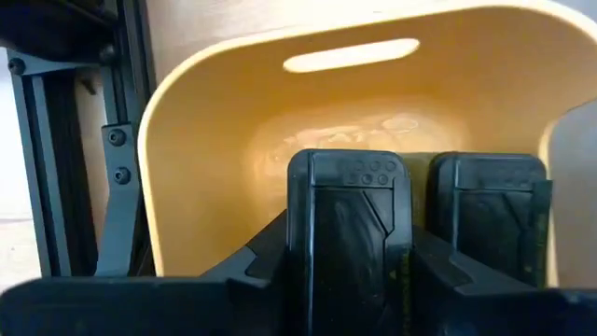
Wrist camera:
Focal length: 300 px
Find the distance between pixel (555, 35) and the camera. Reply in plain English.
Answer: It's roughly 9.0 cm from the lens.
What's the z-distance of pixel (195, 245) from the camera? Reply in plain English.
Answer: I'd estimate 12.4 cm.
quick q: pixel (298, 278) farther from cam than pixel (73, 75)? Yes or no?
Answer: No
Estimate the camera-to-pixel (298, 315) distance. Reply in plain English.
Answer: Looks like 7.2 cm.
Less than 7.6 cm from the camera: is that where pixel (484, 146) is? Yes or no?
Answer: No
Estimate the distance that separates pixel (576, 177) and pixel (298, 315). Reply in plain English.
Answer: About 17.0 cm.
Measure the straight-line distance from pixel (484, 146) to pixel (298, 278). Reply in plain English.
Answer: Straight line: 12.2 cm.
